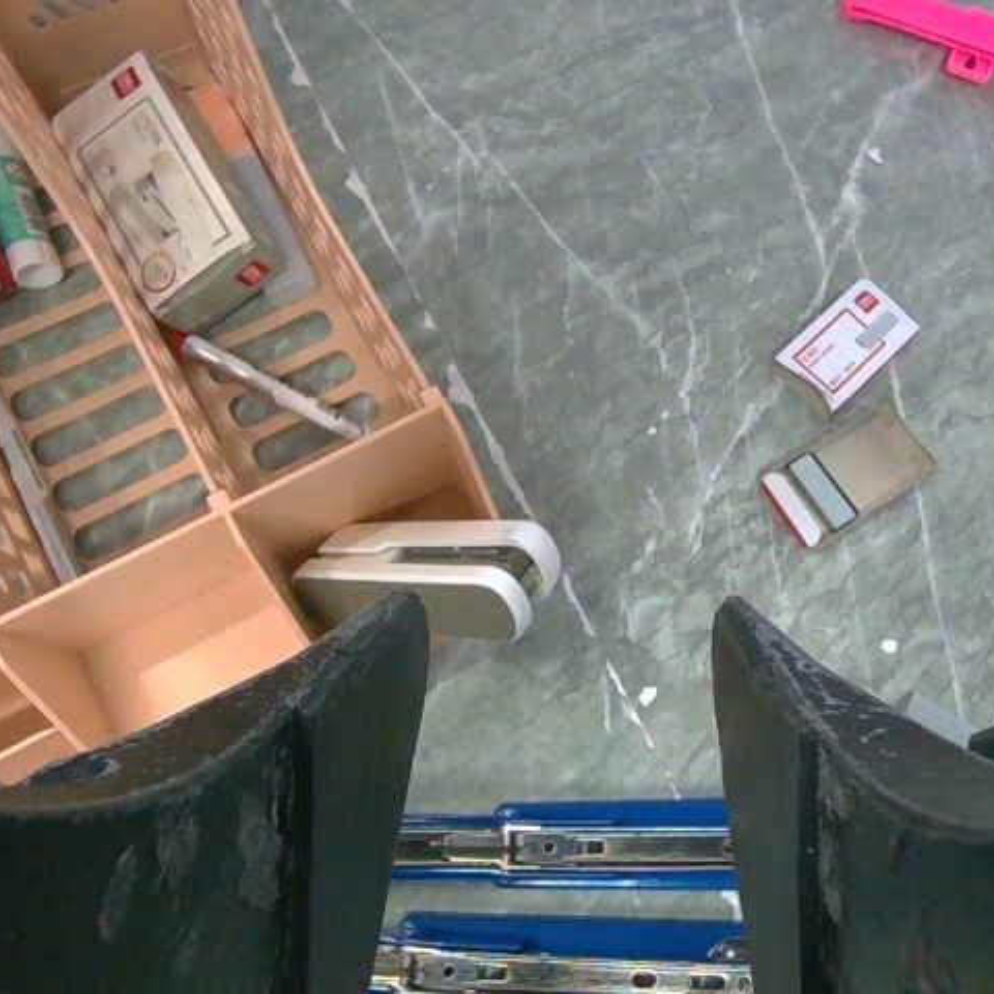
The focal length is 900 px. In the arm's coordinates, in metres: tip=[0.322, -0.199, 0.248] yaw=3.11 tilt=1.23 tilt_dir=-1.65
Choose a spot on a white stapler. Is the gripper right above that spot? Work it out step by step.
White stapler: pixel (475, 564)
Spot straight below the gripper: (520, 735)
Error right in the picture ≈ -0.021 m
Error up in the picture ≈ 0.052 m
Picture right, in the arm's axes = (cos(yaw), sin(yaw)) = (cos(3.11), sin(3.11)) = (-1.000, 0.032)
Picture up, in the arm's axes = (-sin(yaw), cos(yaw)) = (-0.032, -1.000)
Move = error right × picture right + error up × picture up = -0.021 × (-1.000, 0.032) + 0.052 × (-0.032, -1.000) = (0.019, -0.053) m
Goal = tip + move = (0.322, -0.199) + (0.019, -0.053) = (0.341, -0.252) m
Length of the move = √(0.019² + (-0.053)²) = 0.056 m
Lined up (within 0.02 m)? 0.056 ≥ 0.02, so no
